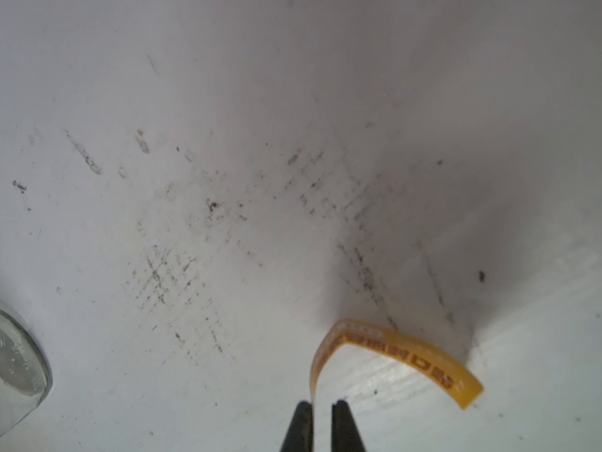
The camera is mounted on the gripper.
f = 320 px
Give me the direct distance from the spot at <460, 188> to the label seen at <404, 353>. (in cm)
My estimate is 5.1 cm.
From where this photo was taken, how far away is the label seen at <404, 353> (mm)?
Estimated at 99 mm.
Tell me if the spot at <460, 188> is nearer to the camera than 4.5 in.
Yes.
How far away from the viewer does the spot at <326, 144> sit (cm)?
I'd estimate 9.3 cm.
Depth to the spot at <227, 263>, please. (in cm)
It's about 12.3 cm away.
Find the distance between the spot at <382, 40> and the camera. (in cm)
Maybe 7.9 cm.
